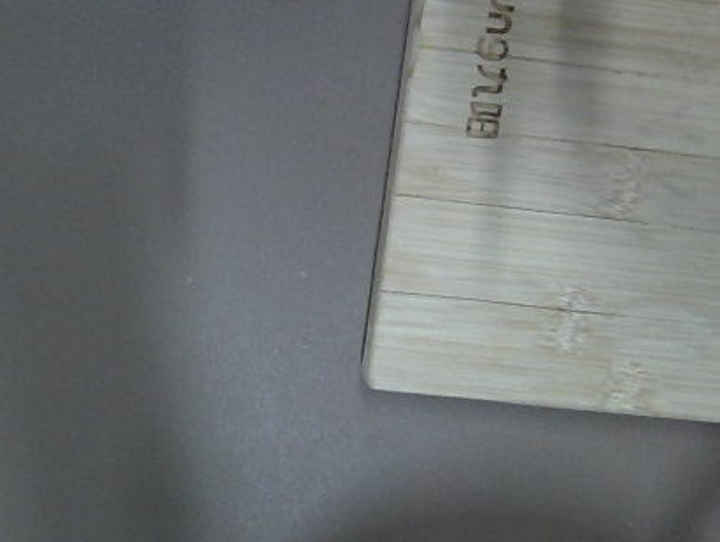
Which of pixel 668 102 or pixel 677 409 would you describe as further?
pixel 677 409

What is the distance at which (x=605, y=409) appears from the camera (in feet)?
0.909

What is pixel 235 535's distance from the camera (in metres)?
0.293

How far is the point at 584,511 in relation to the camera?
30.4 centimetres

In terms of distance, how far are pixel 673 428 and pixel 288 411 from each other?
0.138 m

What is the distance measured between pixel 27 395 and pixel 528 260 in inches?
6.85

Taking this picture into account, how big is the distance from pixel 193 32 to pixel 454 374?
0.138 metres

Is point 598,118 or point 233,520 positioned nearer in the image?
point 598,118

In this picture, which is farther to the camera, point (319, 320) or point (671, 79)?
point (319, 320)

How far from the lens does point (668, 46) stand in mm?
250

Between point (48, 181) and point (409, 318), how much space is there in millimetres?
125

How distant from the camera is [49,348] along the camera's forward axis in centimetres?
26.9

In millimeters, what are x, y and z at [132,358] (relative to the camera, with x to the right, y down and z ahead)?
(-78, 30, 273)

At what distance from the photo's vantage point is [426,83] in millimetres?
246

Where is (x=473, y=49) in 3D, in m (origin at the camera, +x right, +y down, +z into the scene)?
(0.034, -0.066, 0.244)

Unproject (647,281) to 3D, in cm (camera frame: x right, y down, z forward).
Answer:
(9.2, 0.3, 26.8)

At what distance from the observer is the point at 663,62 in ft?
0.824

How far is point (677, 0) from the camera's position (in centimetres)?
24.7

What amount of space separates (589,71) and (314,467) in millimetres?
161

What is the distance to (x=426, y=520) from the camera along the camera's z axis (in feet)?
0.980

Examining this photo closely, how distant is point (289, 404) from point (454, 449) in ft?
0.201
